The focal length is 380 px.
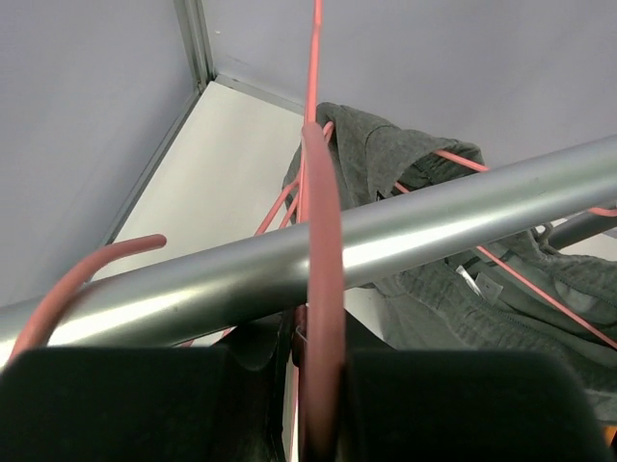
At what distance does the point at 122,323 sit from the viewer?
8.7 cm

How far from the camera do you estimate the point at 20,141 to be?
388mm

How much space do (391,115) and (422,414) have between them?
671 mm

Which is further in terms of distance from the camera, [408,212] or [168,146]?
[168,146]

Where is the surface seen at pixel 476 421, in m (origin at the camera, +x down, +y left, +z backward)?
(0.015, -0.014, -0.030)

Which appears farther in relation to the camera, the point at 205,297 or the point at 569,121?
the point at 569,121

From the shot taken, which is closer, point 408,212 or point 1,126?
point 408,212

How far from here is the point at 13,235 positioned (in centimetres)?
42.9

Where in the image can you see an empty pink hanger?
[323, 241]

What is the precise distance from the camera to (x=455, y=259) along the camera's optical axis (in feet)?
1.266

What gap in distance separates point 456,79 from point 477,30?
0.263 feet

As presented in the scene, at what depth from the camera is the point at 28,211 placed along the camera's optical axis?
17.16 inches

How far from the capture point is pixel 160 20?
21.07 inches

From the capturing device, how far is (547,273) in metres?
0.326

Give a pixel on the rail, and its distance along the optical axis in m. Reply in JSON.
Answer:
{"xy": [443, 219], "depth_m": 0.101}

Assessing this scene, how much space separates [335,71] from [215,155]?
0.244 meters

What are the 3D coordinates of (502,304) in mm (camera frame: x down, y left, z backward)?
(74, -204, -396)

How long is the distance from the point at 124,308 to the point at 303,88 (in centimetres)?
64.7

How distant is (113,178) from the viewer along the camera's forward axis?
0.571 meters
